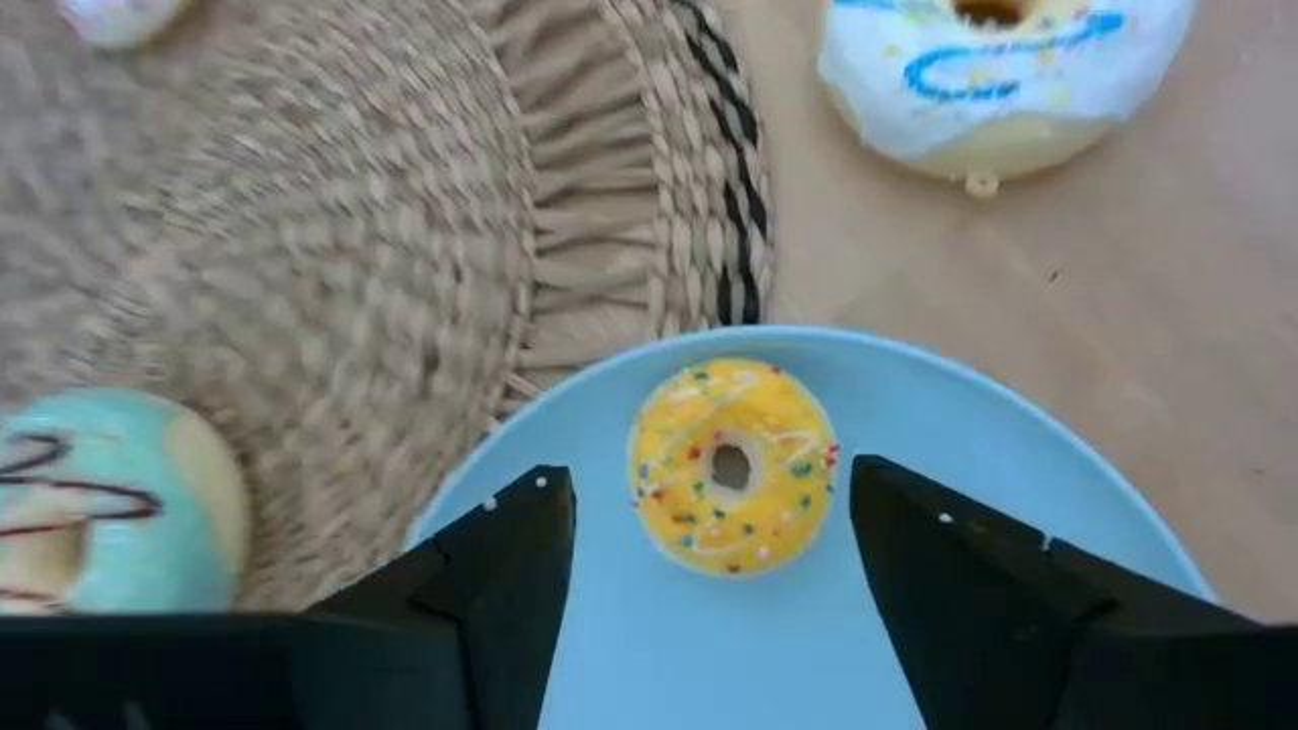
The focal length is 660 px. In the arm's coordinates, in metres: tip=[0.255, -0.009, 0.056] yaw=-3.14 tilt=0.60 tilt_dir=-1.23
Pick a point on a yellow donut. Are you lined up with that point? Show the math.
Yellow donut: pixel (733, 418)
Spot straight below the gripper: (740, 493)
Gap right in the picture ≈ -0.001 m
Gap up in the picture ≈ 0.016 m
Picture right, in the arm's axes = (cos(yaw), sin(yaw)) = (cos(-3.14), sin(-3.14)) = (-1.000, -0.002)
Picture up, in the arm's axes = (-sin(yaw), cos(yaw)) = (0.002, -1.000)
Move = gap right × picture right + gap up × picture up = -0.001 × (-1.000, -0.002) + 0.016 × (0.002, -1.000) = (0.001, -0.016) m
Goal = tip + move = (0.255, -0.009) + (0.001, -0.016) = (0.256, -0.025) m
Distance to move = √(0.001² + (-0.016)²) = 0.016 m
Lined up (within 0.02 m)? 0.016 < 0.02, so yes
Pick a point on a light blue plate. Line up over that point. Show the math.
Light blue plate: pixel (696, 651)
Spot straight below the gripper: (740, 493)
Gap right in the picture ≈ -0.012 m
Gap up in the picture ≈ -0.035 m
Picture right, in the arm's axes = (cos(yaw), sin(yaw)) = (cos(-3.14), sin(-3.14)) = (-1.000, -0.002)
Picture up, in the arm's axes = (-sin(yaw), cos(yaw)) = (0.002, -1.000)
Move = gap right × picture right + gap up × picture up = -0.012 × (-1.000, -0.002) + (-0.035) × (0.002, -1.000) = (0.012, 0.035) m
Goal = tip + move = (0.255, -0.009) + (0.012, 0.035) = (0.267, 0.026) m
Distance to move = √(0.012² + 0.035²) = 0.037 m
Lined up before moving (within 0.02 m)? 0.037 ≥ 0.02, so no
